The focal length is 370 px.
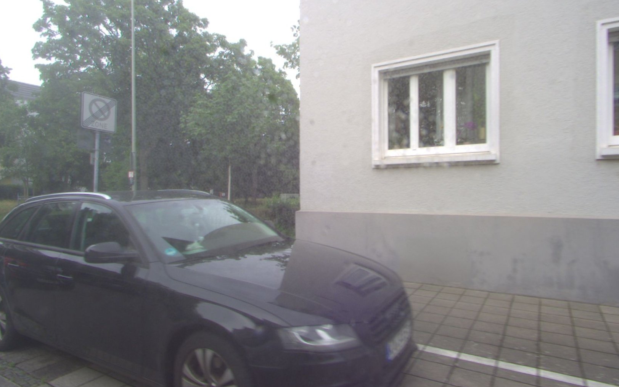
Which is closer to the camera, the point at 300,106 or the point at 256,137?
the point at 300,106

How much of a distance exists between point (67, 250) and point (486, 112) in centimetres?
540

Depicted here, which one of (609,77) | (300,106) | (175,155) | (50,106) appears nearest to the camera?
(609,77)

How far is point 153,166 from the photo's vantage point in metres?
28.5

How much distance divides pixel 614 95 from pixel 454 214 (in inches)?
93.0

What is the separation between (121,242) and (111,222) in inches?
10.2

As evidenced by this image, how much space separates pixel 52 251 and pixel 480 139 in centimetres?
537

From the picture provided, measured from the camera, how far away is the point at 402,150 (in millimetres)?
6036

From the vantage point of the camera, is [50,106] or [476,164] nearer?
[476,164]

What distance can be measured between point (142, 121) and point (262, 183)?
20155 mm

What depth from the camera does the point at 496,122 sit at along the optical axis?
509 cm

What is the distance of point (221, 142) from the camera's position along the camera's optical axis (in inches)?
586

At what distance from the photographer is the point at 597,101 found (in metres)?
4.51

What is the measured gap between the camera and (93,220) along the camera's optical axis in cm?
327

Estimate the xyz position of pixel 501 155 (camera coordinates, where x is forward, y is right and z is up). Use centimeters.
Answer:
(507, 262, 49)

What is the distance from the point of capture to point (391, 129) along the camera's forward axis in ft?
20.9

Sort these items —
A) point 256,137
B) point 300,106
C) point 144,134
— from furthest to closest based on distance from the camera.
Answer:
1. point 144,134
2. point 256,137
3. point 300,106

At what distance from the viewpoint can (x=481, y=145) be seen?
5.73m

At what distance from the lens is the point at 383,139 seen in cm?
612

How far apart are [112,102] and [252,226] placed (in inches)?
184

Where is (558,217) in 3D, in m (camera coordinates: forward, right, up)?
(4.68, 3.14, -0.29)

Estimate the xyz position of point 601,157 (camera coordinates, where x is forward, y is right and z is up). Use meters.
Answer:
(4.47, 3.52, 0.42)

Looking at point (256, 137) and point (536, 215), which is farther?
point (256, 137)
